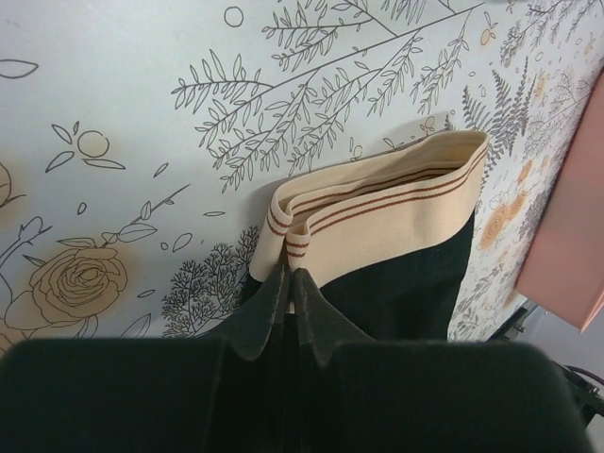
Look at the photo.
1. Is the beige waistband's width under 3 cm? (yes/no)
no
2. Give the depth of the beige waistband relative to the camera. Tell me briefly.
It's about 16.1 cm away.
